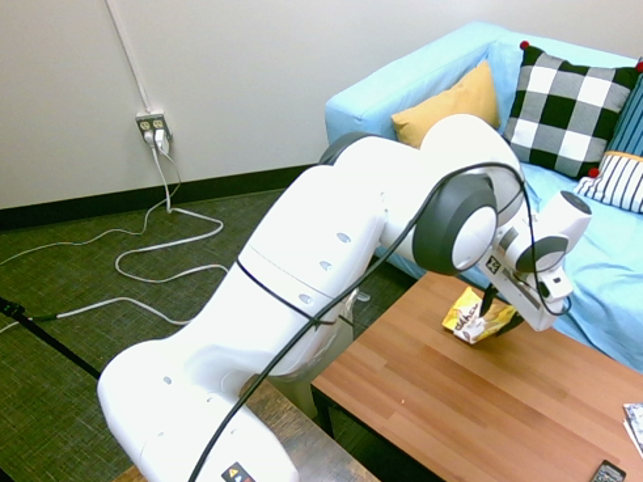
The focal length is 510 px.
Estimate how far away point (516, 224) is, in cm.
84.8
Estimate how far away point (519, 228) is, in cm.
84.3
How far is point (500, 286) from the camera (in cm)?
104.6
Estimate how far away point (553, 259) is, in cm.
86.6
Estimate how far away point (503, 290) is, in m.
1.04
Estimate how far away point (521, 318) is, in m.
1.03
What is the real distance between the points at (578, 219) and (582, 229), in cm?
3.1
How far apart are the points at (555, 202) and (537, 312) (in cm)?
22.5
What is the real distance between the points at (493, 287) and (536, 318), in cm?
12.4
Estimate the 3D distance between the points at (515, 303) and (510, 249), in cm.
20.3
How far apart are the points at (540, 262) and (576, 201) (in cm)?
13.0
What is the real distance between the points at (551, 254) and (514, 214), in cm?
23.3
